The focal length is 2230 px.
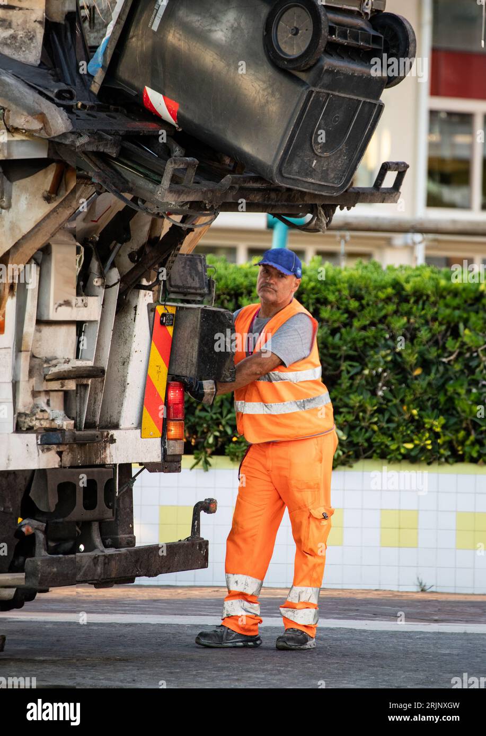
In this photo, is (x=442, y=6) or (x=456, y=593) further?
(x=442, y=6)

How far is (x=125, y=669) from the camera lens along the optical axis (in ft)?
32.1

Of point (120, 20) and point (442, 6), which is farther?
point (442, 6)

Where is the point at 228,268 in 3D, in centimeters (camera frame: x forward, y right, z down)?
(1603, -11, -72)

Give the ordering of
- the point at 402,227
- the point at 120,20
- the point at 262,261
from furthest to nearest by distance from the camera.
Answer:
1. the point at 402,227
2. the point at 262,261
3. the point at 120,20

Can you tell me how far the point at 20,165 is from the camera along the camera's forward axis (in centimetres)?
923

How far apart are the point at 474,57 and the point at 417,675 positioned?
75.7 feet

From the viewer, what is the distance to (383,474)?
15.7m

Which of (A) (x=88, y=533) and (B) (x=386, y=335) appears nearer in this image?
(A) (x=88, y=533)

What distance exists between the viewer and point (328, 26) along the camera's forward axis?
8359mm

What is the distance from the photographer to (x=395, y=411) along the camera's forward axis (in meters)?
15.6

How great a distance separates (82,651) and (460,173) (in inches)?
902

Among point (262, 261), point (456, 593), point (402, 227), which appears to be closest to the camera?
point (262, 261)

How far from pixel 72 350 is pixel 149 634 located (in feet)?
7.69

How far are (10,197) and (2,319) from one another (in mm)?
515

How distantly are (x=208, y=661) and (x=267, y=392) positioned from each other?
163 cm

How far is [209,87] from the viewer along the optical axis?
8.65 metres

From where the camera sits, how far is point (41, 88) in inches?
355

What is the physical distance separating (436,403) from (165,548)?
18.9 feet

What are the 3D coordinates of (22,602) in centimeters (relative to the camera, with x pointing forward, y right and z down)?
(1035, -102, 109)

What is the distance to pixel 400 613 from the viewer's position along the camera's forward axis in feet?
44.2

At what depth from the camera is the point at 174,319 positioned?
1053 cm

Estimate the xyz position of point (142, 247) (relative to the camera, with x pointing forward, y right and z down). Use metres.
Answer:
(10.41, -0.47, -0.56)
